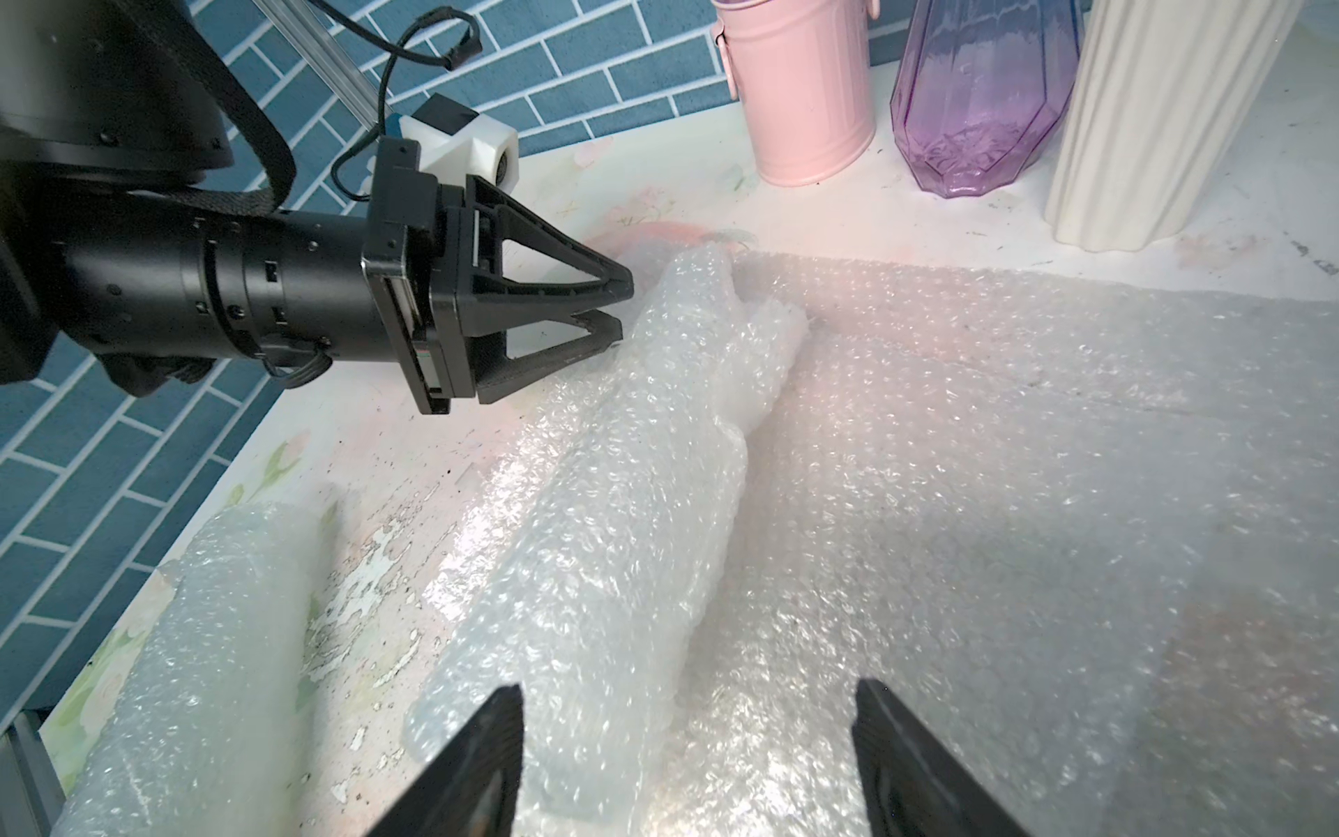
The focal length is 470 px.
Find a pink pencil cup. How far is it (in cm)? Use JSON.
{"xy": [792, 47], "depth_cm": 28.9}
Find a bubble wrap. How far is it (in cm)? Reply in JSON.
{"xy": [192, 759], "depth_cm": 24.9}
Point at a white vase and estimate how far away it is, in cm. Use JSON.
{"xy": [1178, 59], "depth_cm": 17.4}
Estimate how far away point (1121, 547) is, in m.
0.181
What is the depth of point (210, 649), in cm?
28.4
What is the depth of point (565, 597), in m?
0.168
